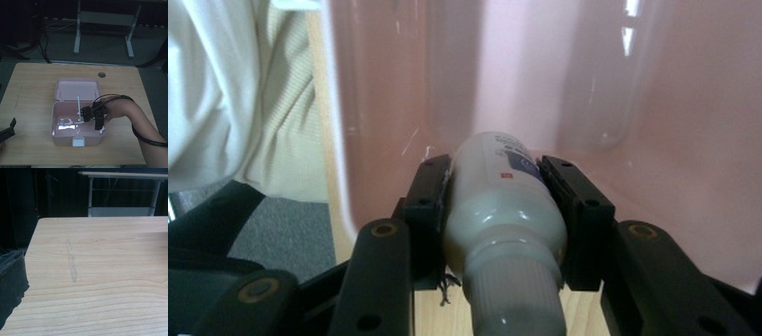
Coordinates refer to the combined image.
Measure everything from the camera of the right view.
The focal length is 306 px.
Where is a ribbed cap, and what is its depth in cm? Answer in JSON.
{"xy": [511, 297], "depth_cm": 5.8}
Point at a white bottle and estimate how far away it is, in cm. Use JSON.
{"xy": [504, 210], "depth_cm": 7.3}
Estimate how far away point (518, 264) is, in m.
0.063
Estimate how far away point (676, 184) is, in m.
0.163
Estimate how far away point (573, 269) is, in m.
0.078
